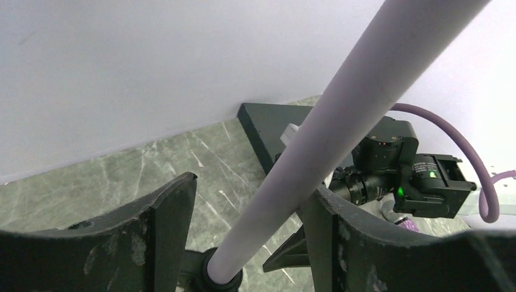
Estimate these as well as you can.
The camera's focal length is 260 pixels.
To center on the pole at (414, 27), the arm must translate right.
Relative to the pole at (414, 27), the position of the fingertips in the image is lower.
